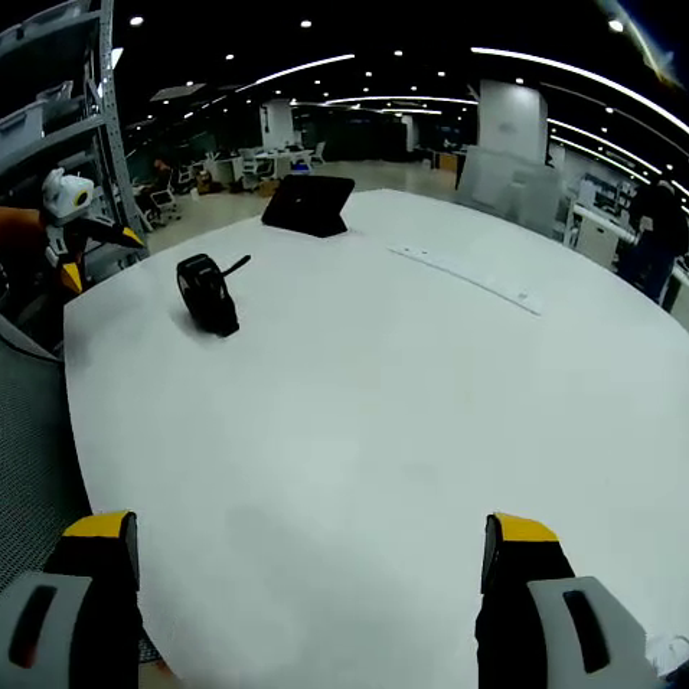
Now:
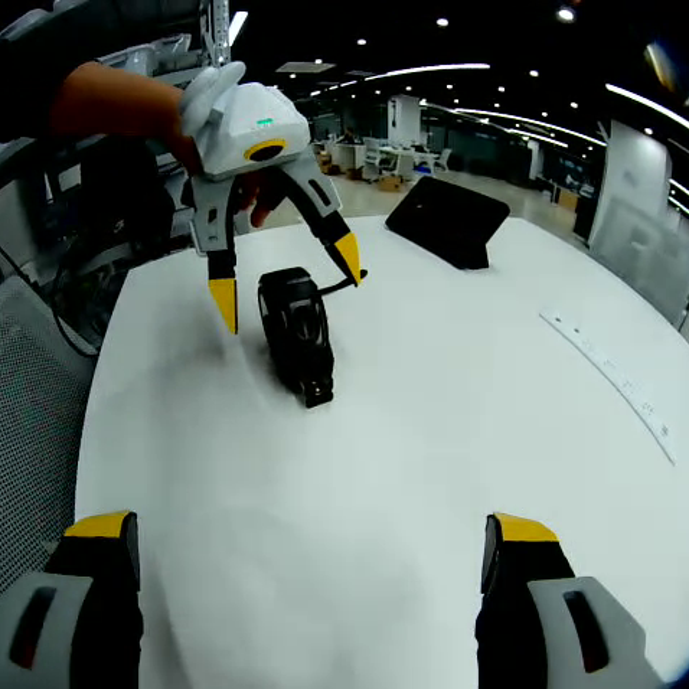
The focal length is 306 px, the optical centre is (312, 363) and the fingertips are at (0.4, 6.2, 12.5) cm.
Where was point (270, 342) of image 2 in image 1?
[190, 309]
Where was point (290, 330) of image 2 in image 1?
[202, 287]
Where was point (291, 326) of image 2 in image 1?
[203, 284]
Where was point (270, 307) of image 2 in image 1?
[188, 280]
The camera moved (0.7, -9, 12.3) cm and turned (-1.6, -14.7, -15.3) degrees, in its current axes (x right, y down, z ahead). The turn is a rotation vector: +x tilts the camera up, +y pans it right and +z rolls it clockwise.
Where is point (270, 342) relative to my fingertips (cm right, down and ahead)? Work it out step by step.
Same point in image 1: (190, 309)
Lens distortion: too large to triangulate
Depth by eye ≈ 27.2 cm
Right of the camera = (x − centre x) × depth ÷ focal length = (270 − 312) × 27.2 ÷ 306 = -3.7 cm
Down from the camera = (y − centre y) × depth ÷ focal length = (342 − 363) × 27.2 ÷ 306 = -1.9 cm
From the fingertips = (right, down, depth) − fingertips = (-3.7, -1.9, 27.2) − (0.4, 6.2, 12.5) = (-4.1, -8.1, 14.7) cm
Between the fingers? no
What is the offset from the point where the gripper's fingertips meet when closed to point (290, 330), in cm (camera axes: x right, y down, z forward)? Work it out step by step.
Same point in image 1: (202, 287)
Lens distortion: too large to triangulate
Depth by eye ≈ 24.2 cm
Right of the camera = (x − centre x) × depth ÷ focal length = (290 − 312) × 24.2 ÷ 306 = -1.7 cm
Down from the camera = (y − centre y) × depth ÷ focal length = (330 − 363) × 24.2 ÷ 306 = -2.6 cm
From the fingertips = (right, down, depth) − fingertips = (-1.7, -2.6, 24.2) − (0.4, 6.2, 12.5) = (-2.1, -8.8, 11.7) cm
Between the fingers? no
